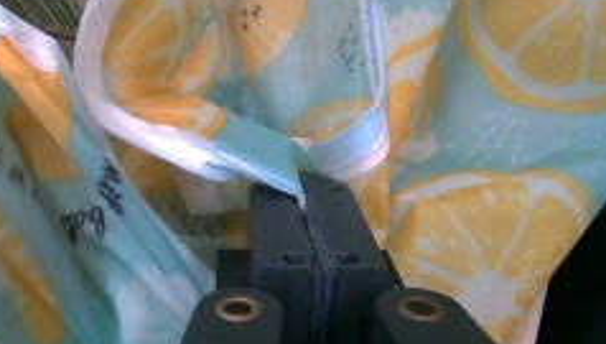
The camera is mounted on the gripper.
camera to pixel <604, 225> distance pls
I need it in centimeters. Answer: 20.5
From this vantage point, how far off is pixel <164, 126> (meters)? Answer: 0.104
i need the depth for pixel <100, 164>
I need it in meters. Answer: 0.104
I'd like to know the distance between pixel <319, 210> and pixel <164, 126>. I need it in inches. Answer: 1.3
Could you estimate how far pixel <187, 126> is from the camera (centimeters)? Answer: 9.8
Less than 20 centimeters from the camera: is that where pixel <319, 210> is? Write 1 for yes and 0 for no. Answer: 1
